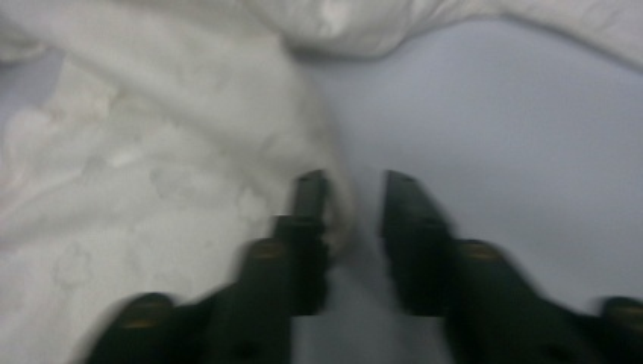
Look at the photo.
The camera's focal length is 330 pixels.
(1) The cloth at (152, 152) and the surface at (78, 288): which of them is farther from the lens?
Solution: the cloth at (152, 152)
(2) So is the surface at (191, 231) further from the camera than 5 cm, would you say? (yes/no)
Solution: yes
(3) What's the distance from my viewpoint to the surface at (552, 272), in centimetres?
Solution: roughly 11.0 cm
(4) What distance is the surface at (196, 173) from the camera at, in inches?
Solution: roughly 4.6 in
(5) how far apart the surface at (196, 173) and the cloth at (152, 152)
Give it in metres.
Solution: roughly 0.022 m
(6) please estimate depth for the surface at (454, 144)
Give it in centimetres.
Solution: roughly 12.7 cm
